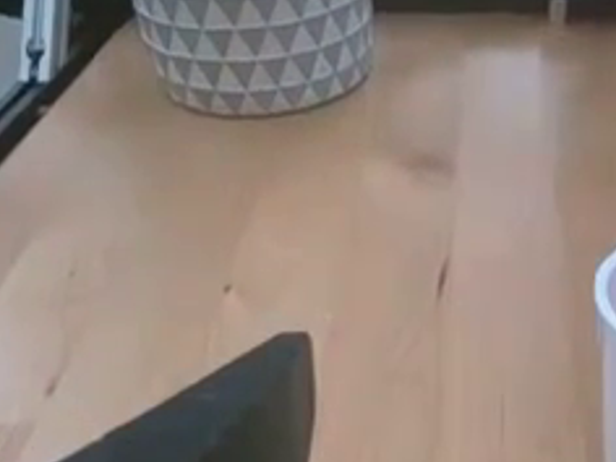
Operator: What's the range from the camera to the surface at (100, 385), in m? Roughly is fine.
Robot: 0.33 m
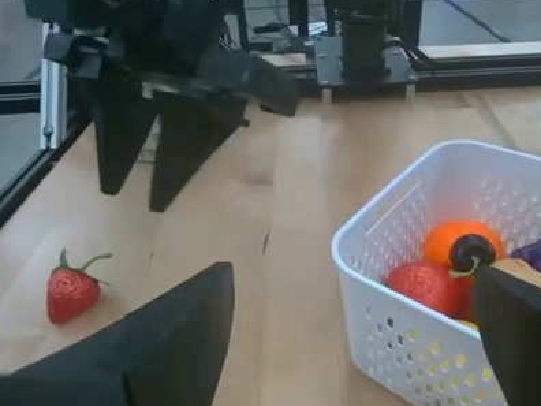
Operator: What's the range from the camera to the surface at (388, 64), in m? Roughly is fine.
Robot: 0.58 m
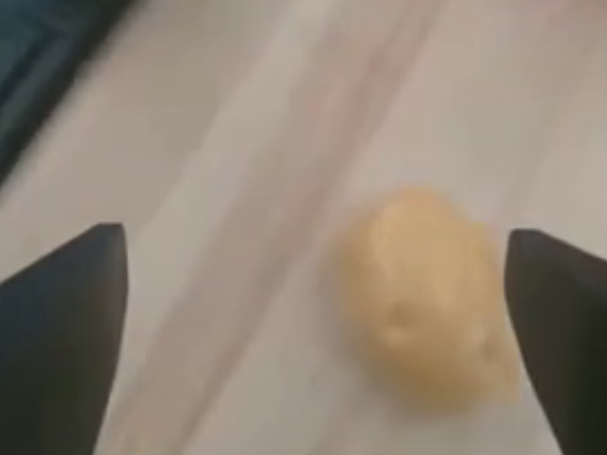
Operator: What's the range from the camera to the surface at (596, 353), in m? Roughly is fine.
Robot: 0.09 m
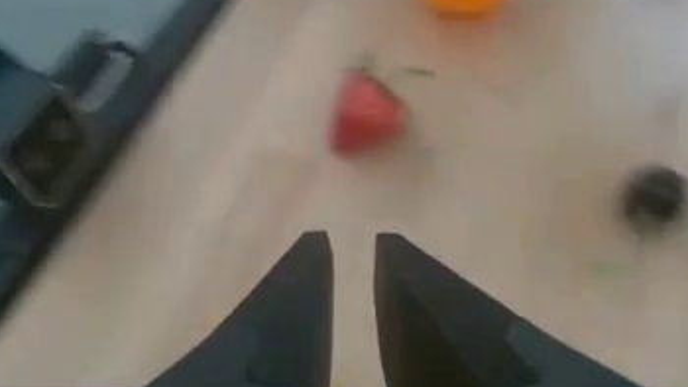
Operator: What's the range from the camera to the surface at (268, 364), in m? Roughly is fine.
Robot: 0.06 m
